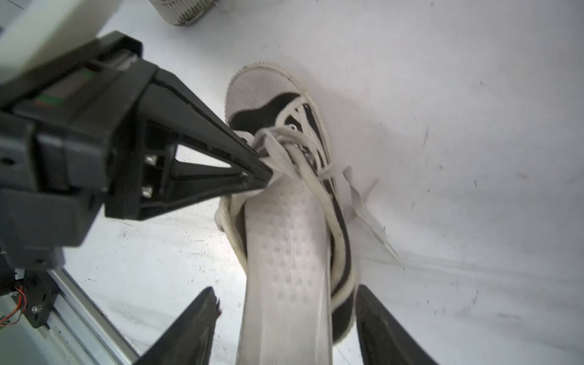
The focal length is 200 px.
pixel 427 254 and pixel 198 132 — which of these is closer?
pixel 198 132

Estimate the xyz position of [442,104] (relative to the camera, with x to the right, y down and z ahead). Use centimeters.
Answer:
(14.5, -6.6, 18.7)

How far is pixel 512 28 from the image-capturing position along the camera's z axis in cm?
17.7

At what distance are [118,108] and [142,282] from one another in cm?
27.6

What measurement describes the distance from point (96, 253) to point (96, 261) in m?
0.011

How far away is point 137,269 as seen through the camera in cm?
27.1

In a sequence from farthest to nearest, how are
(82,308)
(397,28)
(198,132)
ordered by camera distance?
(82,308) → (397,28) → (198,132)

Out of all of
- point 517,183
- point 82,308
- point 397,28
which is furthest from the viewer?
point 82,308

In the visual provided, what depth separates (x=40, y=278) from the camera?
0.313 metres

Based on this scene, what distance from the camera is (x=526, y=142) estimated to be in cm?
16.8

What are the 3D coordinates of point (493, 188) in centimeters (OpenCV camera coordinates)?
(17.7, 0.5, 17.2)

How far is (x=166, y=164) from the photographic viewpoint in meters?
0.100

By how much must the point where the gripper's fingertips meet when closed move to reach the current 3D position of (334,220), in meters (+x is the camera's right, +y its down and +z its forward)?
(0.033, -0.027, 0.039)

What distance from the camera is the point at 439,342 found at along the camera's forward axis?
0.568 ft

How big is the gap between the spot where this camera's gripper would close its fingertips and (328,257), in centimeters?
4.9

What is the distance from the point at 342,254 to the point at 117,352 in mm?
335

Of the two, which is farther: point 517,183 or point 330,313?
point 517,183

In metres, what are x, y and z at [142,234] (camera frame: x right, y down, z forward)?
(-0.188, 0.064, 0.273)

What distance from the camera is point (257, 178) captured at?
0.133 metres

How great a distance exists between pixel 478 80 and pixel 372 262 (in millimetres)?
179

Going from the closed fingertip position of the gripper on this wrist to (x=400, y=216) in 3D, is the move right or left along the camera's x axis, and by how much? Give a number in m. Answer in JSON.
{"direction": "right", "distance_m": 0.108}

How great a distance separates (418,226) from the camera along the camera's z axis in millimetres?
184

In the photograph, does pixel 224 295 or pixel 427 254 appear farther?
pixel 224 295

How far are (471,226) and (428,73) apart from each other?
0.134 m

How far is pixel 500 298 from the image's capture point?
16.5 centimetres

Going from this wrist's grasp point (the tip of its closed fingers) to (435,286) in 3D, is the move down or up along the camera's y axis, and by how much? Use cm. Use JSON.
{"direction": "down", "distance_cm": 3.4}
